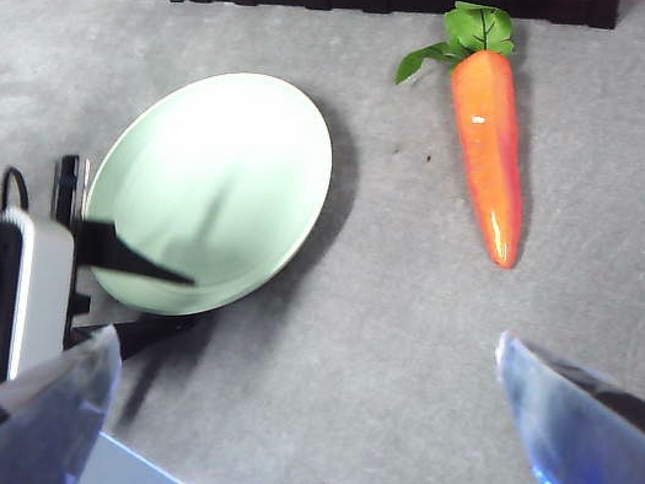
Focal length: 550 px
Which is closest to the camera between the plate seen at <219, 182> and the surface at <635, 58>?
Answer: The surface at <635, 58>.
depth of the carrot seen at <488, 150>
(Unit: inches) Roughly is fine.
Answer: Roughly 13 inches.
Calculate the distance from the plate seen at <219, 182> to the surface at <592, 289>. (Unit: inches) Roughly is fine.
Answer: Roughly 10 inches.
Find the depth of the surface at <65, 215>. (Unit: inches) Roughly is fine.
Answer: Roughly 11 inches.
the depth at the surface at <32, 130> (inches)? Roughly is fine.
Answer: Roughly 21 inches.
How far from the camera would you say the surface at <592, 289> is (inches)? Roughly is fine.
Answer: Roughly 12 inches.
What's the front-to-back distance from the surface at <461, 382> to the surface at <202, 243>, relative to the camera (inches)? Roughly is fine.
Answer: Roughly 4 inches.
